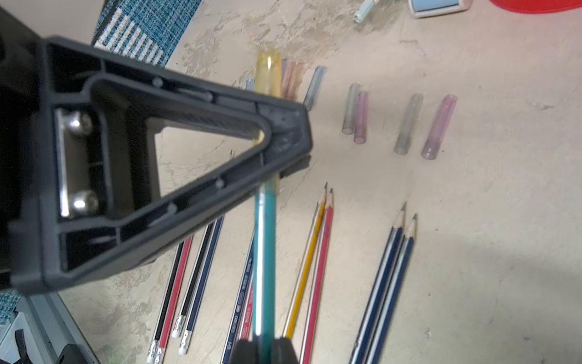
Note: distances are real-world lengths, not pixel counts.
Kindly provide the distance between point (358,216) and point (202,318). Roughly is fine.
Straight line: 0.17 m.
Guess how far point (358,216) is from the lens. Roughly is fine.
Estimated at 0.25 m.
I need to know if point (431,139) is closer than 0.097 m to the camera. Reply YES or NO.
NO
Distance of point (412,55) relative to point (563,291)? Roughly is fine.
Estimated: 0.19 m.
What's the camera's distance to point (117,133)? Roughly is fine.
The depth is 0.10 m.
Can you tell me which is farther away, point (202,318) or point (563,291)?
Point (202,318) is the more distant one.
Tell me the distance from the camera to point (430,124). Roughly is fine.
It's about 0.25 m away.
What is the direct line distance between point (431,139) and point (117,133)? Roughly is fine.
Close to 0.22 m.
